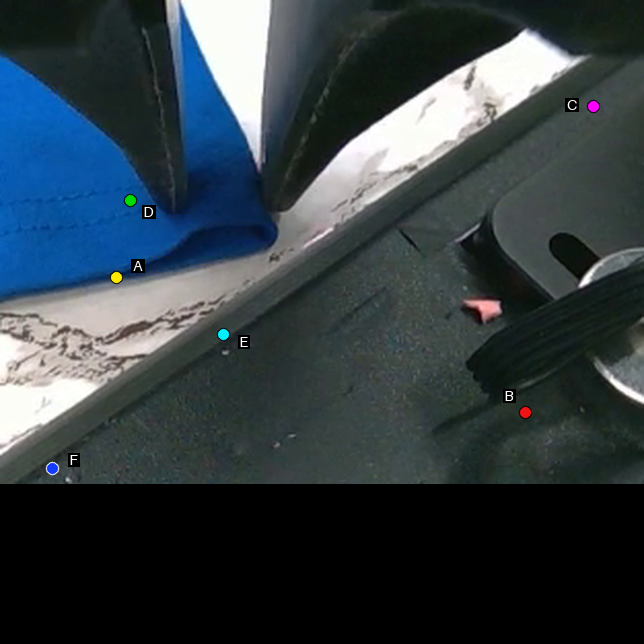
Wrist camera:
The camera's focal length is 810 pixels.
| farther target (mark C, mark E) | Mark C. |
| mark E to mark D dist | 1.2 inches. |
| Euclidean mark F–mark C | 5.1 inches. |
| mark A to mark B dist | 2.9 inches. |
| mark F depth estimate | 4.8 inches. |
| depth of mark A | 5.5 inches. |
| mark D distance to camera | 5.7 inches. |
